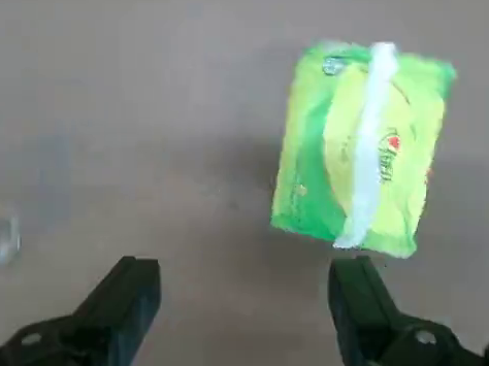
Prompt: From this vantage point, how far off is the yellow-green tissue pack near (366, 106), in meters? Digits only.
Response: 0.236

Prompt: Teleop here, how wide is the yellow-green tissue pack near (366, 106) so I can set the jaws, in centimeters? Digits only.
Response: 9.9

